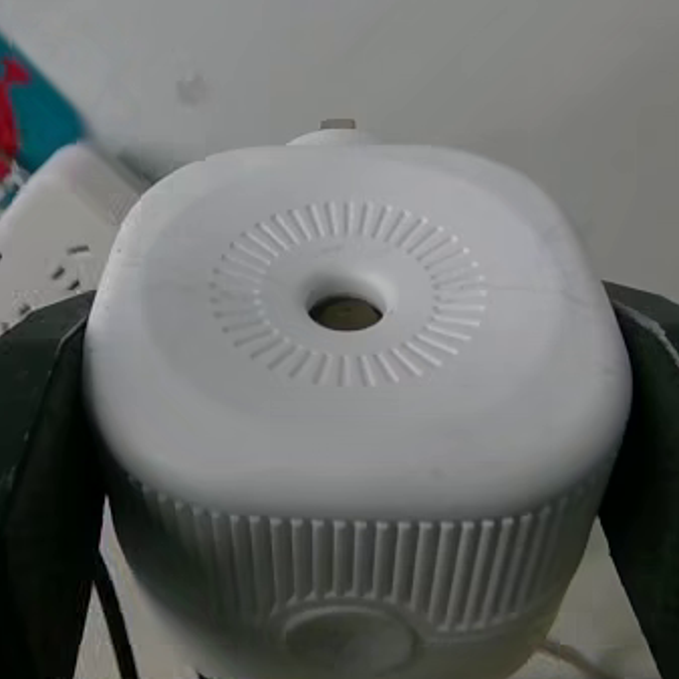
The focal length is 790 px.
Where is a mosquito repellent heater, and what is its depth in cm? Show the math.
Pixel: (357, 365)
Edge pixels: (93, 415), (625, 415)
Size in the image = 625 - 93 = 532 px
Actual size ~ 5.0 cm
Depth = focal length * actual size / size in the image = 790 * 5.0 / 532 = 7.4 cm
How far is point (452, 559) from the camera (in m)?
0.07
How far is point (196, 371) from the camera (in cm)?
7.5
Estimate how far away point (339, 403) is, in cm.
7.3
